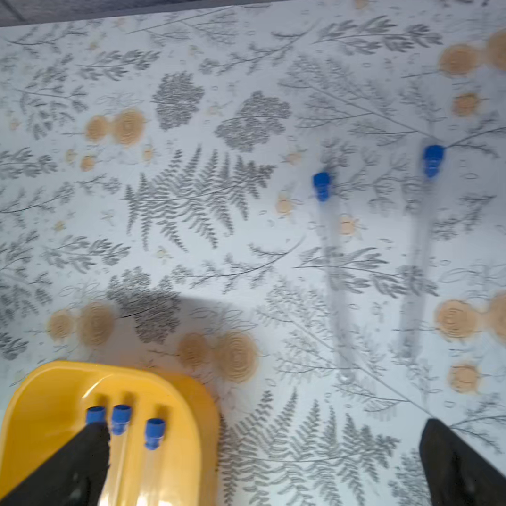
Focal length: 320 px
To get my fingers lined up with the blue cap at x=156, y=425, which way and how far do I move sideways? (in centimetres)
Roughly 8.7 centimetres to the left for the blue cap at x=156, y=425.
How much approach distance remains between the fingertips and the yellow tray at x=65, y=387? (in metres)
About 0.132 metres along the axis.
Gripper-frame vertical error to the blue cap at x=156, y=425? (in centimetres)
The up/down offset of the blue cap at x=156, y=425 from the tool axis, in gripper coordinates, is 14.5 centimetres down.
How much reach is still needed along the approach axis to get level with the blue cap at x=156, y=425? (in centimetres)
11.4 centimetres along the approach axis.
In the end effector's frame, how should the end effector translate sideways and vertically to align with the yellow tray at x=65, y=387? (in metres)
The sideways and vertical offset from the gripper's axis to the yellow tray at x=65, y=387 is 0.169 metres to the left and 0.127 metres down.
